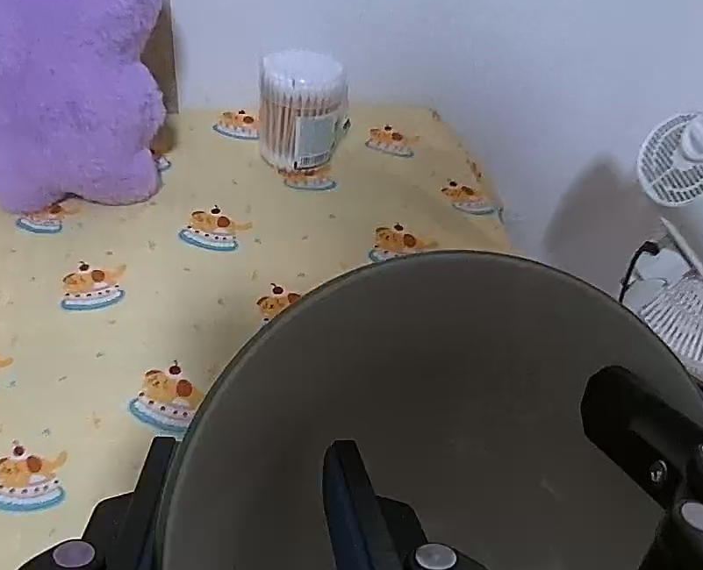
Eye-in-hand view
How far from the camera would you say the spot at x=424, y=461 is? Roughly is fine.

In this image, the depth of the spot at x=424, y=461 is roughly 13 centimetres.

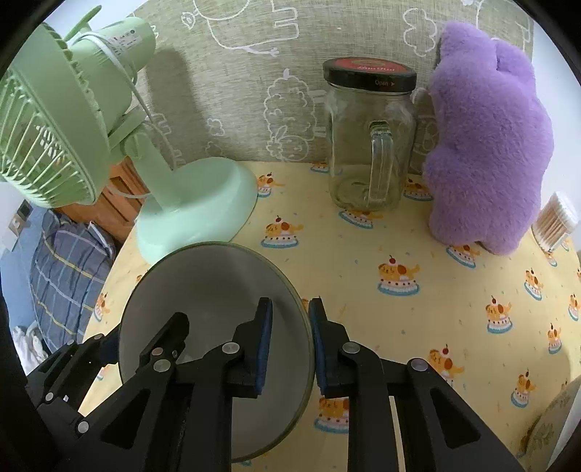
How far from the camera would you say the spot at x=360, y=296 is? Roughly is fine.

In this image, the depth of the spot at x=360, y=296 is roughly 17 centimetres.

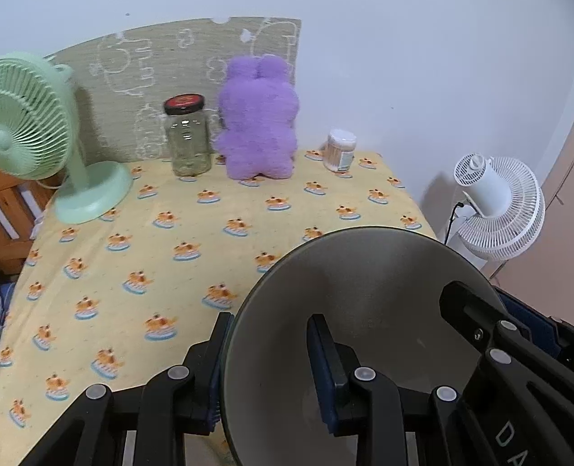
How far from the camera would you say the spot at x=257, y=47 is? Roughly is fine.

In this image, the depth of the spot at x=257, y=47 is roughly 41 centimetres.

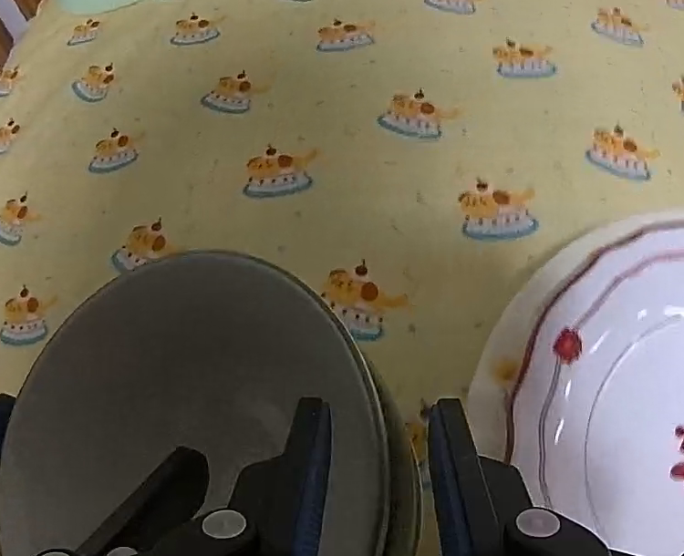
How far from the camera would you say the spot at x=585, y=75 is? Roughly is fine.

In this image, the depth of the spot at x=585, y=75 is roughly 30 centimetres.

